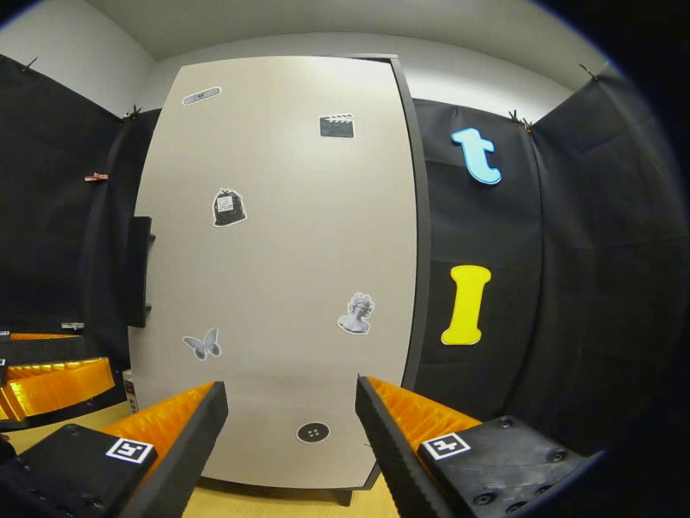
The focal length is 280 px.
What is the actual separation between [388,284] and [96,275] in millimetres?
1131

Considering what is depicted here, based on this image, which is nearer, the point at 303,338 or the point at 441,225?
the point at 303,338

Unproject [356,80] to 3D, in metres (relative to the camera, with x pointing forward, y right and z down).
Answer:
(0.321, 0.033, -0.290)

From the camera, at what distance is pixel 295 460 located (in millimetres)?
290

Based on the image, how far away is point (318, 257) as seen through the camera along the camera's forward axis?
30.3 cm

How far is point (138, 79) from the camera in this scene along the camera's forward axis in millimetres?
1001

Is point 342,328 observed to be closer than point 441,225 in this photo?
Yes

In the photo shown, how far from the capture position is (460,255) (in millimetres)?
850

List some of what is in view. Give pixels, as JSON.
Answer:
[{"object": "handle", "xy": [138, 270]}]

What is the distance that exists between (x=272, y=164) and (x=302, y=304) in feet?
0.648

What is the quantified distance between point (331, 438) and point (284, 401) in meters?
0.090

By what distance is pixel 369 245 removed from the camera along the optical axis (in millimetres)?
298

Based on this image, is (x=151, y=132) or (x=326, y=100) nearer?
(x=326, y=100)

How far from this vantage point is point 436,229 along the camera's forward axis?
856mm

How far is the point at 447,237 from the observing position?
854mm

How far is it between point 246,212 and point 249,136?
123mm

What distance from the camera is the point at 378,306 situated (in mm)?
292

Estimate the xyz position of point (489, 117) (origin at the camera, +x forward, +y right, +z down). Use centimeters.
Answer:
(90.5, 65.4, -65.7)
